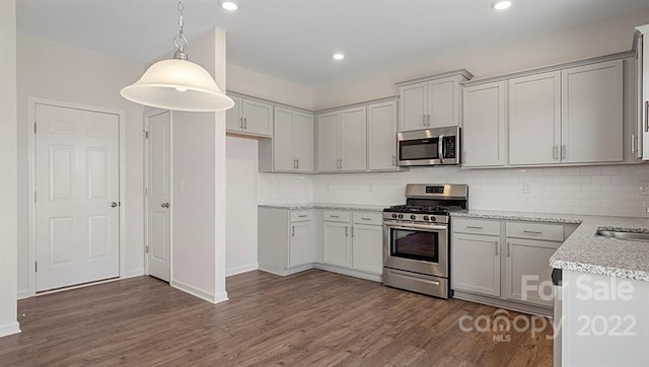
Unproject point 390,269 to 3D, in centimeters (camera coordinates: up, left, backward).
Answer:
(-100, -78, -418)

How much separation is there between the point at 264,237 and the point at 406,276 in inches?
80.2

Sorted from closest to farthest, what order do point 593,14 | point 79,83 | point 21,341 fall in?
point 21,341 < point 593,14 < point 79,83

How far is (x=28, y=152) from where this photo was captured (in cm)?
379

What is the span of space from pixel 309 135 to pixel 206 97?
3.34 metres

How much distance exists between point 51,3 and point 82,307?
2784 millimetres

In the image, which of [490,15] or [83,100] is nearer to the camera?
[490,15]

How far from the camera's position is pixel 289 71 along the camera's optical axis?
16.3 feet

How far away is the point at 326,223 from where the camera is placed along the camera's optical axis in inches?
193

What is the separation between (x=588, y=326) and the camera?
1.39 metres

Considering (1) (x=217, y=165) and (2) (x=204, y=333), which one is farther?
(1) (x=217, y=165)

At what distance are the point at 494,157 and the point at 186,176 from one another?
3.34 meters

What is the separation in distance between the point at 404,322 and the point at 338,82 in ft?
12.1

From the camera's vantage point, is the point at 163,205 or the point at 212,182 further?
the point at 163,205

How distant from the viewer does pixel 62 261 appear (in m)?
4.05

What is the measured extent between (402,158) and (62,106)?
13.0ft

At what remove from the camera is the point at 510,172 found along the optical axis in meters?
3.89

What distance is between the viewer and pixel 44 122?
3.90 meters

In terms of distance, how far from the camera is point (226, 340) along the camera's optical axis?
275 cm

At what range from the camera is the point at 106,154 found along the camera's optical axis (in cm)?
438

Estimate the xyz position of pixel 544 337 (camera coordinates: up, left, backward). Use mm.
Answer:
(-1211, -1731, -2818)

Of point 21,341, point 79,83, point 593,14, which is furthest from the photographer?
point 79,83

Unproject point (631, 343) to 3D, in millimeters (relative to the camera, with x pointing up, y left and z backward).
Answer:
(-590, -1133, -1320)
